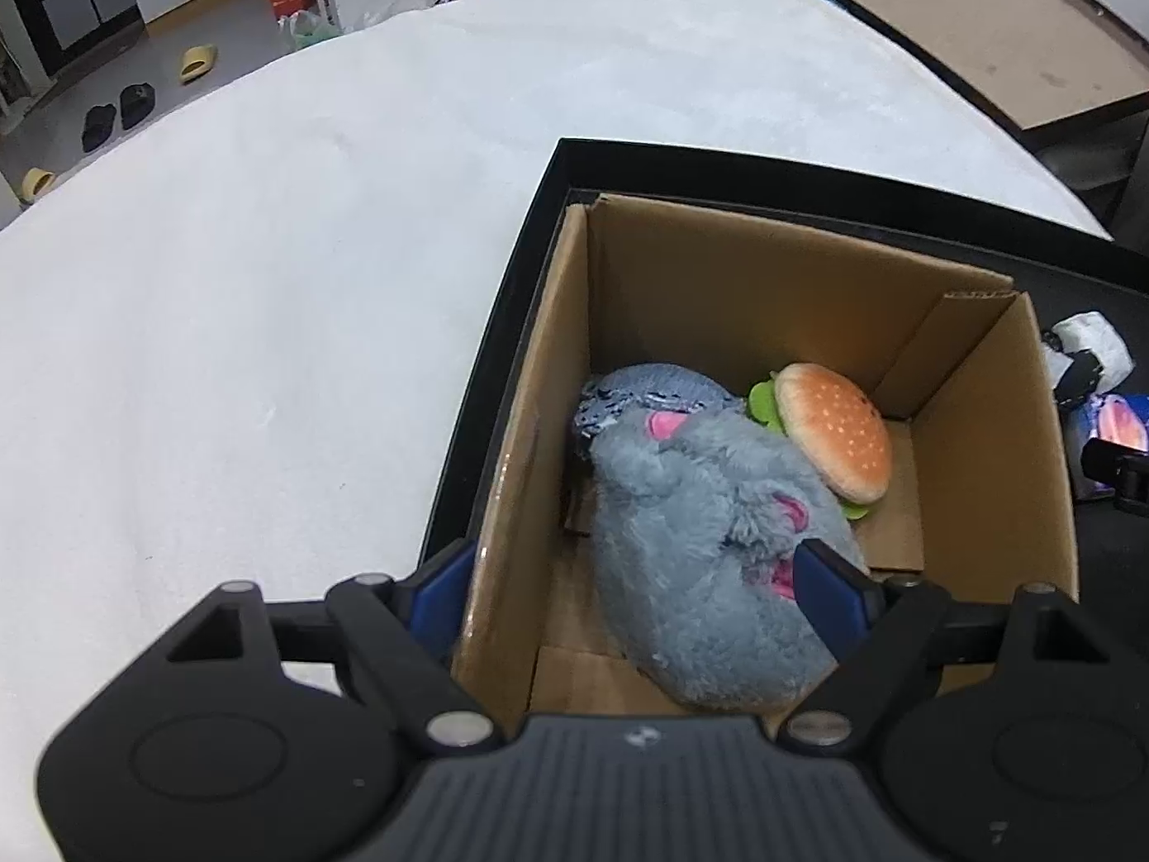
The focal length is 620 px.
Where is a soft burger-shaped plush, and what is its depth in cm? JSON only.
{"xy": [833, 428], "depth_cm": 20.0}
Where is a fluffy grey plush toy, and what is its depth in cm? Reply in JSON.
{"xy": [705, 563], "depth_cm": 15.0}
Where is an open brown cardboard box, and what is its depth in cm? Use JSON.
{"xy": [961, 428], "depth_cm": 19.7}
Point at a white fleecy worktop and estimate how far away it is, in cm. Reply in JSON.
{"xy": [277, 263], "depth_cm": 30.0}
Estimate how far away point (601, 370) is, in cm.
23.1
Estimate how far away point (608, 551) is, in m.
0.169
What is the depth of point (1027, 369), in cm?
16.0
